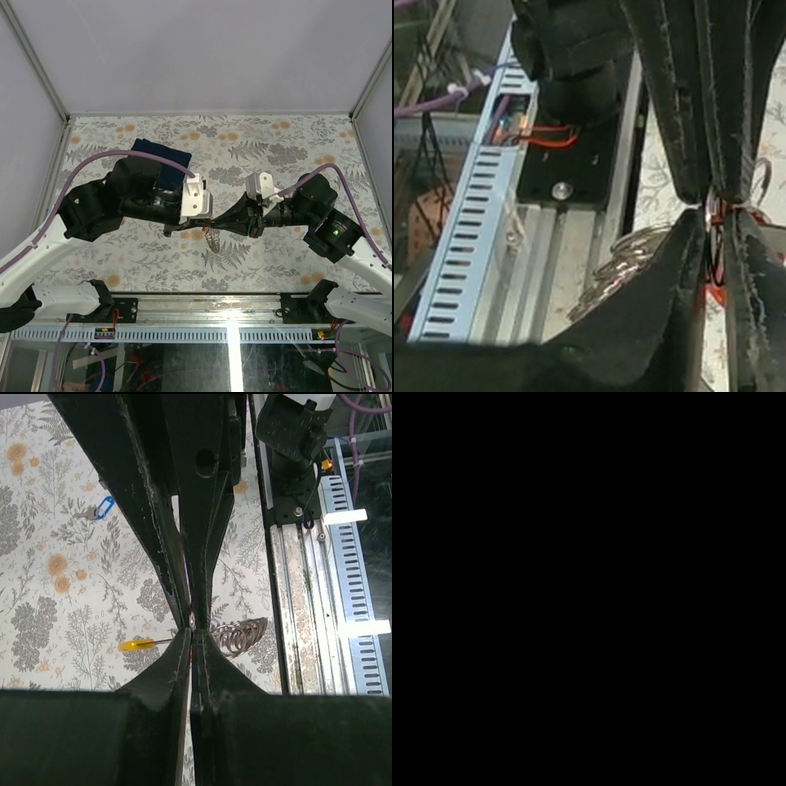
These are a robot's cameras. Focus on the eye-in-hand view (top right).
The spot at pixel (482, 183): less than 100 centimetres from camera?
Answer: Yes.
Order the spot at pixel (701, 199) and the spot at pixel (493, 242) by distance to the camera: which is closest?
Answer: The spot at pixel (701, 199).
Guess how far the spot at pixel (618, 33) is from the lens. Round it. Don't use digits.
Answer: Forty-nine centimetres.
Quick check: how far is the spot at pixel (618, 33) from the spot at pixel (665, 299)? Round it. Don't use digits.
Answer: Forty-two centimetres.
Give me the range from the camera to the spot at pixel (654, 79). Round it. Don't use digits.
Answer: Thirteen centimetres.
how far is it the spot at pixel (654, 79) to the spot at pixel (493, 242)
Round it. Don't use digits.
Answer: Forty-two centimetres.
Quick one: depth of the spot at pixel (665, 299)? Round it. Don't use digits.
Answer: Nine centimetres.
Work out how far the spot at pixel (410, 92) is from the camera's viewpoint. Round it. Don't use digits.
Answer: Sixty-four centimetres.
